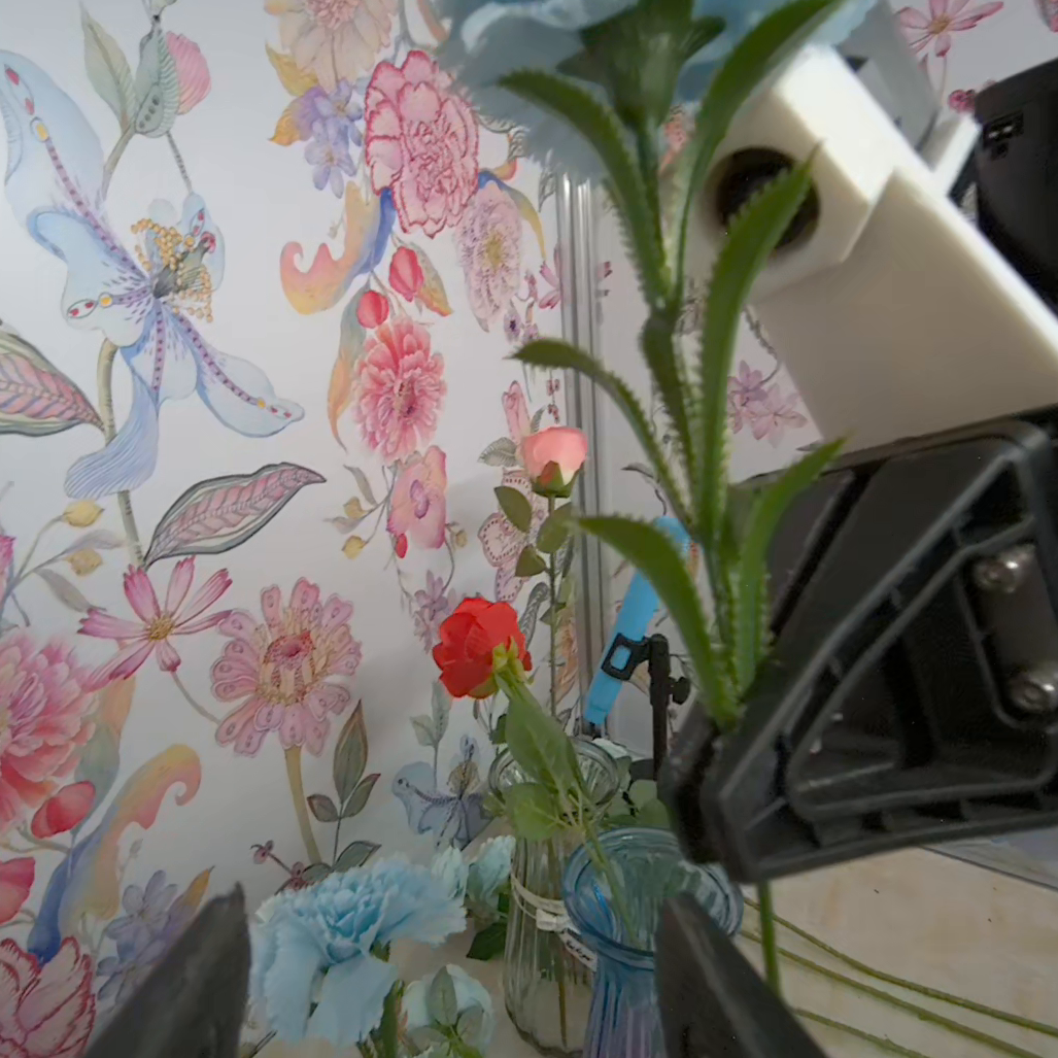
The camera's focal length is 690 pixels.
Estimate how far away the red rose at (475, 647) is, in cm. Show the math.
True size ≈ 6.8 cm
Edges: (435, 660), (522, 634)
Size in the image = sqrt((522 - 435)^2 + (660 - 634)^2) = 91 px
Distance = focal length * true size / size in the image = 690 * 6.8 / 91 = 51.6 cm
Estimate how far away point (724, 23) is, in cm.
11.3
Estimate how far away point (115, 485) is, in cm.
44.8
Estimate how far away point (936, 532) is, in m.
0.114
